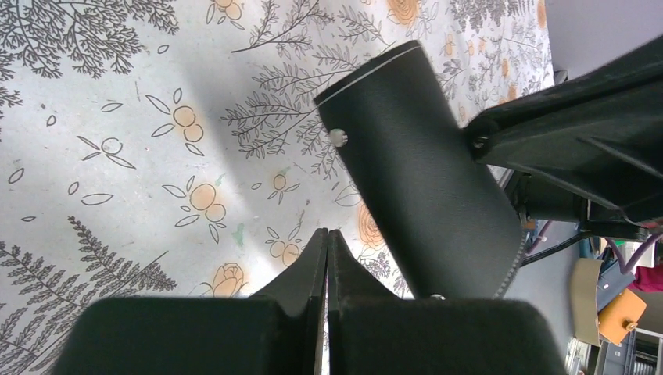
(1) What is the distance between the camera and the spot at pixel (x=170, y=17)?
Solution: 14 centimeters.
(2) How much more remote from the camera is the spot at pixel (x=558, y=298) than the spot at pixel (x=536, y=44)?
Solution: 13 centimeters.
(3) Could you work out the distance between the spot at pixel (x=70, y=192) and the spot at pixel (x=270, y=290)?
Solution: 9 centimeters.
